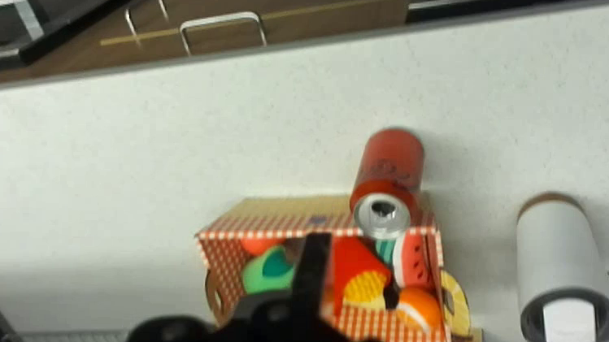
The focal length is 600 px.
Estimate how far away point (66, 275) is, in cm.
86.3
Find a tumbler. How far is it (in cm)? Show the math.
Location: (562, 260)
Endpoints: (517, 285), (602, 264)
Size in the image = √((602 − 517)² + (285 − 264)²) = 88 px
True size ≈ 8.1 cm
Distance = focal length × true size ÷ size in the image = 600 × 8.1 ÷ 88 = 55.2 cm
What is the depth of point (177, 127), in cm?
69.1
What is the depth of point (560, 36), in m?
0.568
